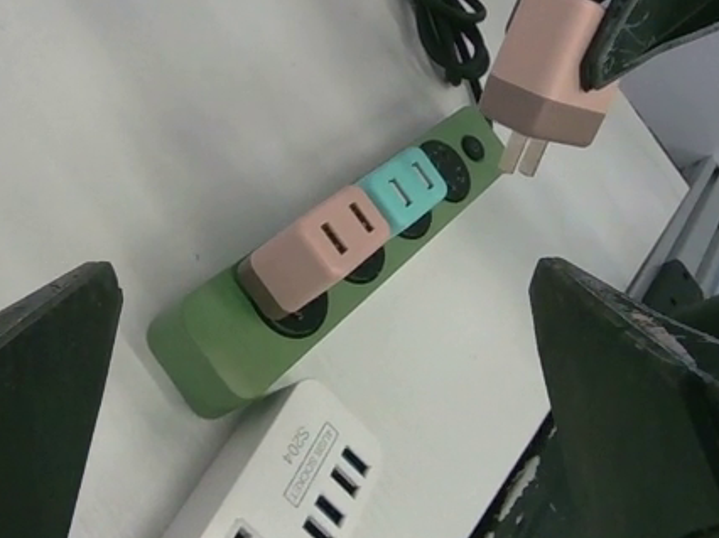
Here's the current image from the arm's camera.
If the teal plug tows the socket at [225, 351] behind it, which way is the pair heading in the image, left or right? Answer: right
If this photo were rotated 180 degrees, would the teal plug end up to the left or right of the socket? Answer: left
